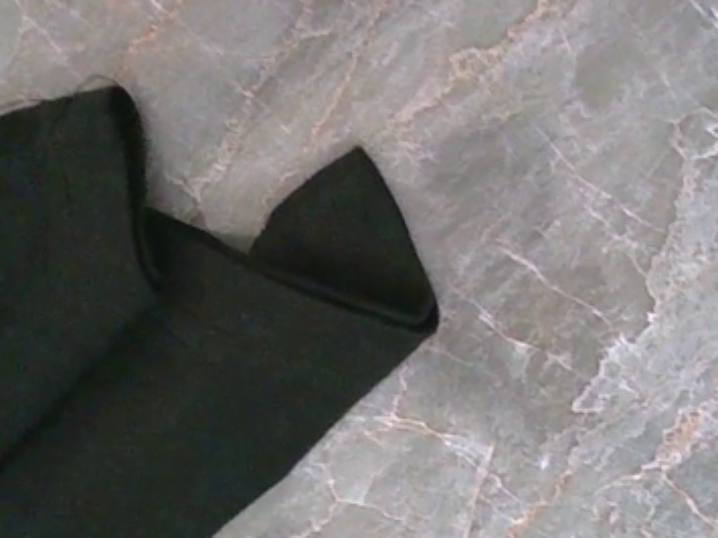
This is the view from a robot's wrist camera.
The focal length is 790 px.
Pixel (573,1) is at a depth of 6.7 inches.
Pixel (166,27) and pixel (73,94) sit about 1.1 inches from each other.
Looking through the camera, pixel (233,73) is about 7.2 inches away.
